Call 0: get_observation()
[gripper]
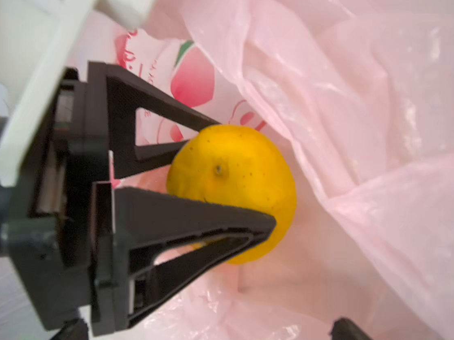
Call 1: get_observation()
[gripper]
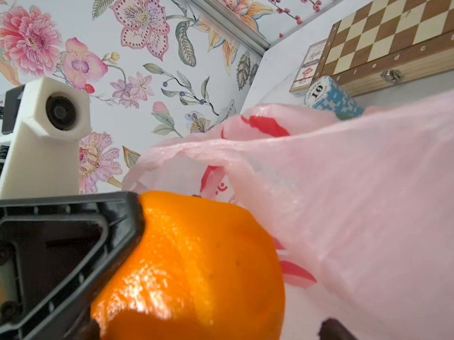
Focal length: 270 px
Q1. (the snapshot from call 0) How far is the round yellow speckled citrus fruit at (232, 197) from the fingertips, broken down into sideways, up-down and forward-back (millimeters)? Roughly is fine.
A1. 14 mm right, then 19 mm up, then 55 mm forward

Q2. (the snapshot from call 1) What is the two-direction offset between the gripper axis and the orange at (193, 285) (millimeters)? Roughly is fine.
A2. 3 mm left, then 23 mm up

